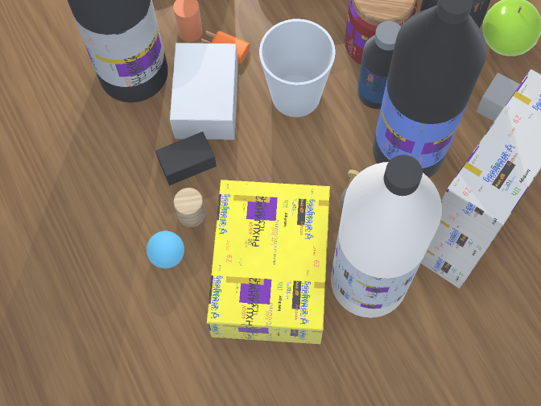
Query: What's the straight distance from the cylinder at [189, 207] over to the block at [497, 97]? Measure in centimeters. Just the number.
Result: 38.9
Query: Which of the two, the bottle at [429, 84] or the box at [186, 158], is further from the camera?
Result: box
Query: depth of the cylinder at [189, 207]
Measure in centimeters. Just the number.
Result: 98.5
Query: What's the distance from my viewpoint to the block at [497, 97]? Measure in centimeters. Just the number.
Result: 103.6
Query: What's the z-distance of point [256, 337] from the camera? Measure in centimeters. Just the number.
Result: 96.1
